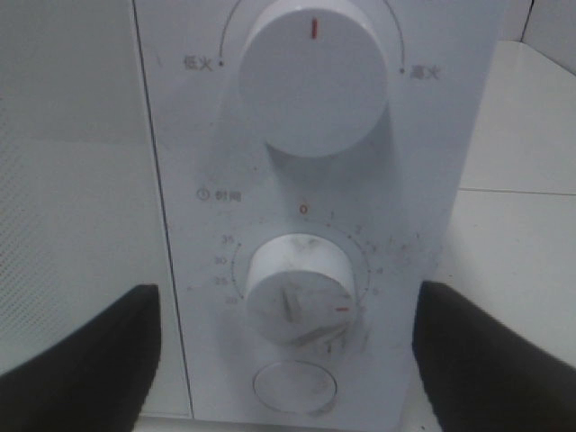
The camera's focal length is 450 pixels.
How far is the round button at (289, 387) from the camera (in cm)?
19.2
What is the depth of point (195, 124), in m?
0.13
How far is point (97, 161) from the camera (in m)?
0.14
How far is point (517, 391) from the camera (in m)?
0.07
